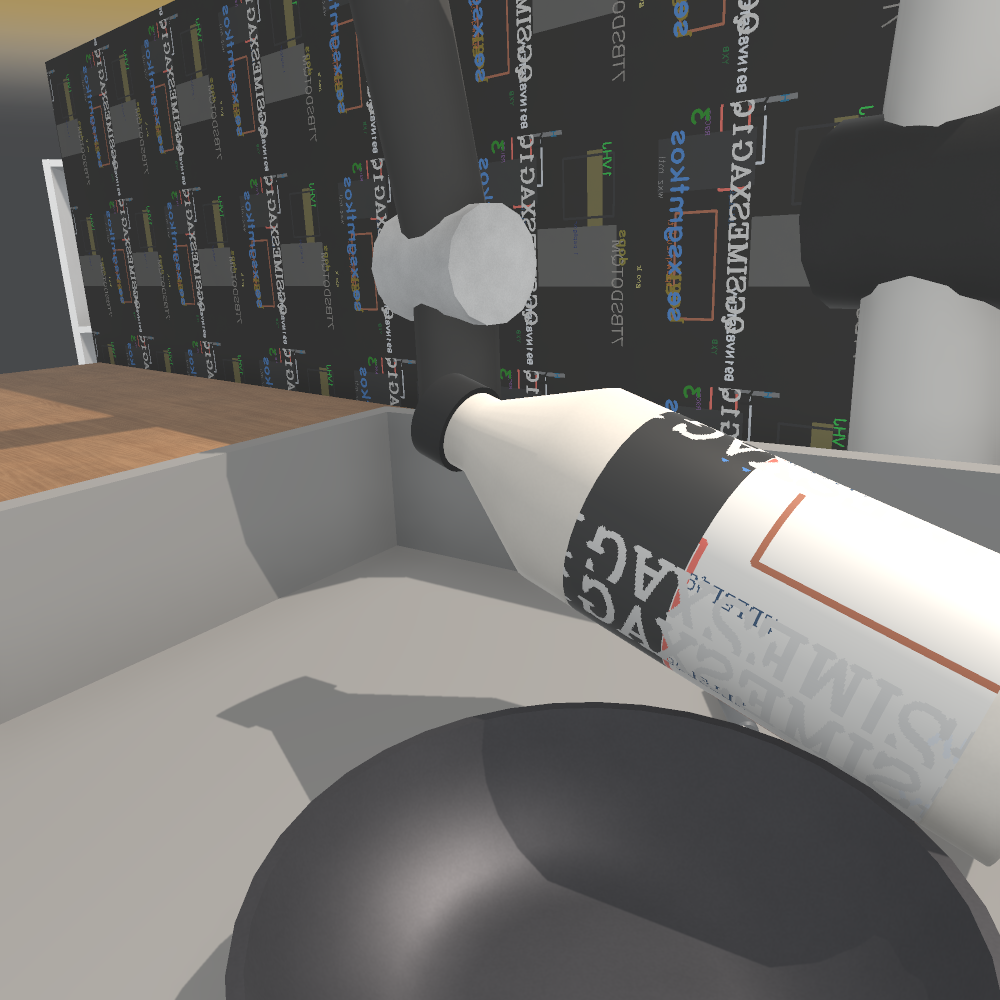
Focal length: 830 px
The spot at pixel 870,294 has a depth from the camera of 39 centimetres.
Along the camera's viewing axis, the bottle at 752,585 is 19 centimetres out.
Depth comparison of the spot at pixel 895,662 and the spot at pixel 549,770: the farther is the spot at pixel 549,770.
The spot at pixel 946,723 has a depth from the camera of 17 centimetres.
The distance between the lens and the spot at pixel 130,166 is 113 centimetres.
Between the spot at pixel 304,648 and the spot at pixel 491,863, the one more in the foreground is the spot at pixel 491,863.
